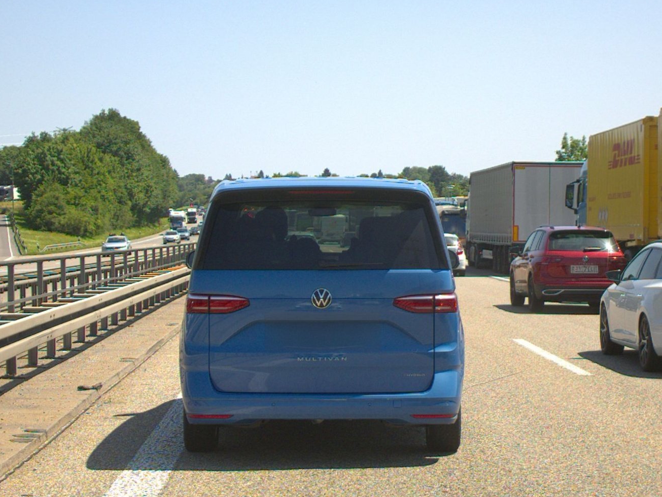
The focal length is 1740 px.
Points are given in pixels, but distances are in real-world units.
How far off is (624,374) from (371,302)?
807 centimetres

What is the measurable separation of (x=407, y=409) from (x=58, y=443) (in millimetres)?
2856

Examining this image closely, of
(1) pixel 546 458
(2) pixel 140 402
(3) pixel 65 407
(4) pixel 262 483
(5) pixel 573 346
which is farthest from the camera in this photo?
(5) pixel 573 346

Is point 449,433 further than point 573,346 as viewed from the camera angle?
No

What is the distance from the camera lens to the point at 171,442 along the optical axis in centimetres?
1248

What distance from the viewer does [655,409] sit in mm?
14784

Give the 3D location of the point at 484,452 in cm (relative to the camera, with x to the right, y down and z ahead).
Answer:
(105, 138, 1187)

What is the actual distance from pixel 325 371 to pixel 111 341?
36.8 feet

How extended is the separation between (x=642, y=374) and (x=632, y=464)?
7.28 metres

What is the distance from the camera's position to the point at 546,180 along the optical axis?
5973 cm

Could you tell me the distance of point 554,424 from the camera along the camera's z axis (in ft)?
44.5

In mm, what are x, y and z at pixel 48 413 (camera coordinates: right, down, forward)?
(-2208, 1279, 13559)

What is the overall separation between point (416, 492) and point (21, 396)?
223 inches

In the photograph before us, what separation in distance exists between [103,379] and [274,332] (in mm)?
5687

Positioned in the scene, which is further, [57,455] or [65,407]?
[65,407]

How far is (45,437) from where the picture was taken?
12179 millimetres

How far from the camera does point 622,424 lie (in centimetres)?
1354

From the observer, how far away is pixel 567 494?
10.0 metres

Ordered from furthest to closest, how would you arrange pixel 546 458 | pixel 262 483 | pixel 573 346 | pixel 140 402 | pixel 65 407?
pixel 573 346 > pixel 140 402 > pixel 65 407 > pixel 546 458 > pixel 262 483

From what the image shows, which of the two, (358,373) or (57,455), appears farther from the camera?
(57,455)

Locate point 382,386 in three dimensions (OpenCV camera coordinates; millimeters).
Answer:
(323, 855, 10871)

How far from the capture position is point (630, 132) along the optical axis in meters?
41.0

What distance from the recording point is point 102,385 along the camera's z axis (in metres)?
15.8
